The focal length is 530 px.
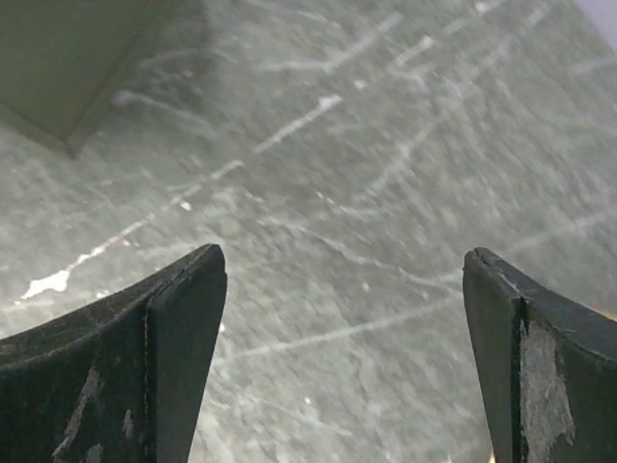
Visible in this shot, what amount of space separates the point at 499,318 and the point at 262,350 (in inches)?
14.76

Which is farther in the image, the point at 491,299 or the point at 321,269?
the point at 321,269

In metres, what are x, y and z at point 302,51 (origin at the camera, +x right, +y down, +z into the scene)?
(-0.006, -0.177, 0.511)

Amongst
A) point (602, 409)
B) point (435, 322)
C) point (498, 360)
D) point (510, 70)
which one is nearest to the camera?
point (602, 409)

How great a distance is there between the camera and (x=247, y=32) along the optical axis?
515 mm

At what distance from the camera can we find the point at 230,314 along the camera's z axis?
18.71 inches

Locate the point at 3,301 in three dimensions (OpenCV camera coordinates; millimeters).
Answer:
(-258, 58, 481)

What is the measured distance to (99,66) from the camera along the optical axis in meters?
0.49

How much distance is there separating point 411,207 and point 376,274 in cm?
7.1

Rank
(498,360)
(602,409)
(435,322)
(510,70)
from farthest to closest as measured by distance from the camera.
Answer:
1. (510,70)
2. (435,322)
3. (498,360)
4. (602,409)

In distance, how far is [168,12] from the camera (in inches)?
20.25

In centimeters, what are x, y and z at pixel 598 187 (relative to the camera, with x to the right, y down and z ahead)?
(28.4, -4.3, 48.7)

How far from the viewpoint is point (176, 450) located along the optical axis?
0.12m

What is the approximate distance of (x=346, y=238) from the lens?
48.4 cm

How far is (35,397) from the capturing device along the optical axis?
65 mm

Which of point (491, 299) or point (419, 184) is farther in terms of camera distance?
point (419, 184)

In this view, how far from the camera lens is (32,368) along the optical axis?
0.217ft

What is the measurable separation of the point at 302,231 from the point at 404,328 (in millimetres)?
126

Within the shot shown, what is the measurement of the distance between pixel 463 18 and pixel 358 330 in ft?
1.08

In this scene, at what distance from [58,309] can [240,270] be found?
0.514ft

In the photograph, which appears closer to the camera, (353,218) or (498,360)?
(498,360)

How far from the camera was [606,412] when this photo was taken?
0.07 m

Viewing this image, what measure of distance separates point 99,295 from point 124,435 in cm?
41.8
